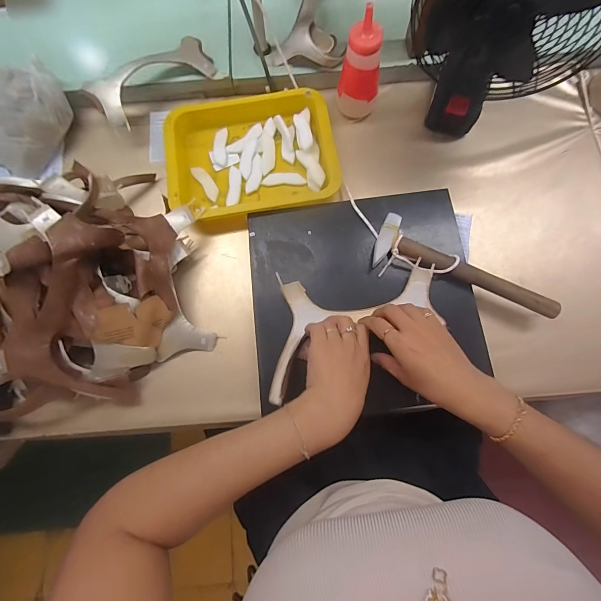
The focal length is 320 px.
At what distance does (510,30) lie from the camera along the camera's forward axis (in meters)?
0.32

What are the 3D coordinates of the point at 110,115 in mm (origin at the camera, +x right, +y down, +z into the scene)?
(-291, -286, 480)

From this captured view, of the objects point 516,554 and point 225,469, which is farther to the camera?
point 225,469

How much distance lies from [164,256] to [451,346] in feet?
1.24

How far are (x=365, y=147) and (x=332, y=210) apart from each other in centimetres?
14.8

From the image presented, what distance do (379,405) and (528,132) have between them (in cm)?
50.0

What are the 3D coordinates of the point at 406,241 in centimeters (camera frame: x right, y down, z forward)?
(14.7, -8.4, 43.1)

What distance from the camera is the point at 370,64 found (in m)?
0.43

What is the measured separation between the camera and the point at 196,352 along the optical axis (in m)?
0.46

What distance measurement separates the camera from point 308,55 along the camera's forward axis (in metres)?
0.49

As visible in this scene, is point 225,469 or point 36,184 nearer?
point 225,469

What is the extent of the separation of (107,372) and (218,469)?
0.773ft

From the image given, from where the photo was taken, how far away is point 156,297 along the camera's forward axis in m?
0.45

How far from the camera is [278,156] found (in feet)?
1.64

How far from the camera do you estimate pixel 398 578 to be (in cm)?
21.5

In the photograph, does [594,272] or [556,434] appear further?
[594,272]

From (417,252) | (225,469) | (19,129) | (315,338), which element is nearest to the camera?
(225,469)

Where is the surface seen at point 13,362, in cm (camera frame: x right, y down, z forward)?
(-33.3, 7.0, 38.6)

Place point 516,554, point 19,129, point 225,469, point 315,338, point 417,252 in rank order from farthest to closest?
point 19,129 > point 417,252 > point 315,338 > point 225,469 > point 516,554

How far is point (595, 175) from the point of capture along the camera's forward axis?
1.573 ft

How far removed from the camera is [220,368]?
1.486 feet

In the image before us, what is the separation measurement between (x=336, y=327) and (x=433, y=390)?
0.12m

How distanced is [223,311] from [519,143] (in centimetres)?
54.5
